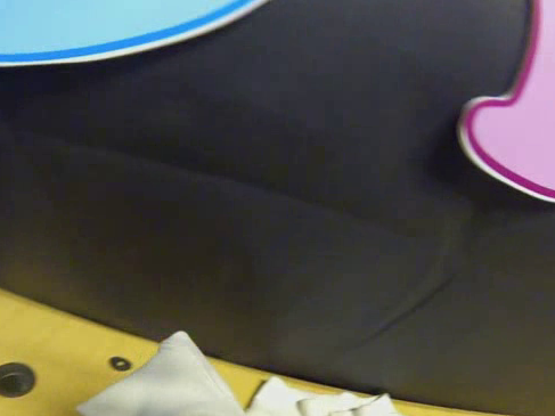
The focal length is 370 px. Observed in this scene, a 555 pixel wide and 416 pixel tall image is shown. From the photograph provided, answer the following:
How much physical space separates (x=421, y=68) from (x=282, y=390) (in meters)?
0.36

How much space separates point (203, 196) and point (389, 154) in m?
0.12

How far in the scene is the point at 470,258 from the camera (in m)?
0.24

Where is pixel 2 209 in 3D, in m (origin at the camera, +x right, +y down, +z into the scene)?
(-0.243, -0.014, 0.264)

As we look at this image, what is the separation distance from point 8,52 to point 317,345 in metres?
0.38

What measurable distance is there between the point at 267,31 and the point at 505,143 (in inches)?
6.04

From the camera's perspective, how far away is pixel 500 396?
33.5 centimetres

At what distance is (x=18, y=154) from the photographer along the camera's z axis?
0.760 ft

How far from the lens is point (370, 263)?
26.0cm

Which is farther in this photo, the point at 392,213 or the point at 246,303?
the point at 246,303

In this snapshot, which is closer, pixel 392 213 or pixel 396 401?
pixel 392 213

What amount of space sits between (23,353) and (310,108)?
0.39 metres

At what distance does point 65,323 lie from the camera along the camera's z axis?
36.1cm

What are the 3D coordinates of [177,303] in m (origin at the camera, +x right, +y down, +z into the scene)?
(-0.092, 0.099, 0.314)

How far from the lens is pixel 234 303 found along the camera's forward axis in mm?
303

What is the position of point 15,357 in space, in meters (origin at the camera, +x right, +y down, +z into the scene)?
(-0.282, 0.169, 0.287)

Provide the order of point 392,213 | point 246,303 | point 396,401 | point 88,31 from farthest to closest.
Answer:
point 396,401, point 246,303, point 392,213, point 88,31

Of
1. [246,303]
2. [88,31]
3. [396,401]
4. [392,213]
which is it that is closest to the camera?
[88,31]

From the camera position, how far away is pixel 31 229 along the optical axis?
0.909 ft

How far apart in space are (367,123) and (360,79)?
30mm

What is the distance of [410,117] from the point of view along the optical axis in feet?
0.66

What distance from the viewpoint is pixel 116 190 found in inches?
9.78
